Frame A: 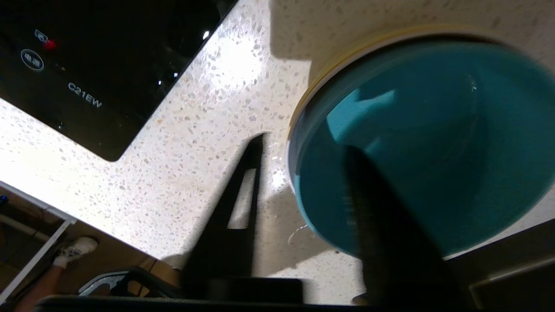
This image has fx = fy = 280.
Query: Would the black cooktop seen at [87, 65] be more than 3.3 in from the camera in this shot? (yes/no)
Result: yes
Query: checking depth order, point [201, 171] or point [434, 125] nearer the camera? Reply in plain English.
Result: Measured from the camera, the closer of point [201, 171] and point [434, 125] is point [434, 125].
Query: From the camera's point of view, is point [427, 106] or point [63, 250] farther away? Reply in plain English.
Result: Of point [63, 250] and point [427, 106], the more remote from the camera is point [63, 250].
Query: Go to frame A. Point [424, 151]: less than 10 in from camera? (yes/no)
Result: yes
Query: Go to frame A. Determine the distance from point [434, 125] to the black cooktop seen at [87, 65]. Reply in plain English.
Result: The segment joining point [434, 125] and the black cooktop seen at [87, 65] has a length of 8.1 in.
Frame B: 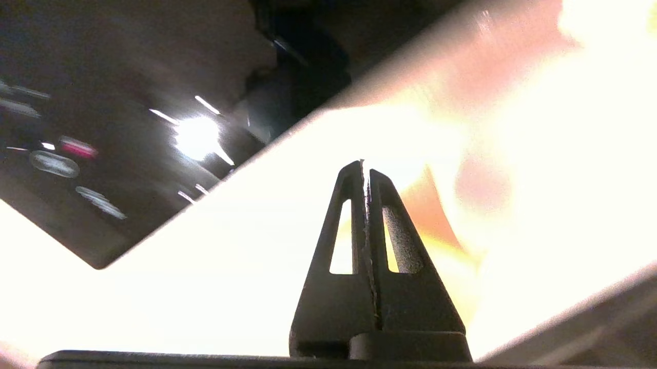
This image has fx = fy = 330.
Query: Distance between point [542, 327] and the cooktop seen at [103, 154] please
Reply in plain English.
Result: The estimated distance from the cooktop seen at [103, 154] to point [542, 327] is 15.1 in.
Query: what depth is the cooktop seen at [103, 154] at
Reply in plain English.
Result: From where the picture was taken, the cooktop seen at [103, 154] is about 7.5 in away.
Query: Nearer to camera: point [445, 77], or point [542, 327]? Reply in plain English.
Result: Of point [445, 77] and point [542, 327], the shallower in depth is point [445, 77].
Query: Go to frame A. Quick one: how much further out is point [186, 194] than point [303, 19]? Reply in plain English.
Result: How much farther point [186, 194] is than point [303, 19] from the camera: 3.2 in.
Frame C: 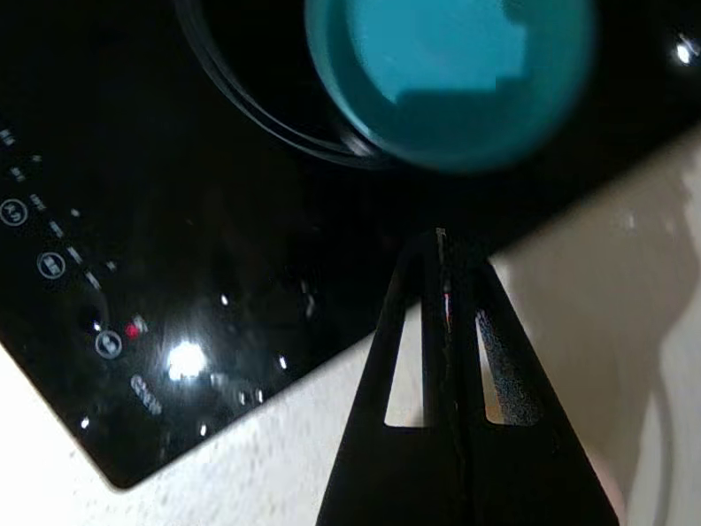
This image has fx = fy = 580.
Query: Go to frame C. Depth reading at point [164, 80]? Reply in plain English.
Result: Relative to the camera, point [164, 80] sits at a depth of 11.1 in.
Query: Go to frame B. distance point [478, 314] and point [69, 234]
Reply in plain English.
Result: Point [69, 234] lies at a distance from point [478, 314] of about 12.5 in.
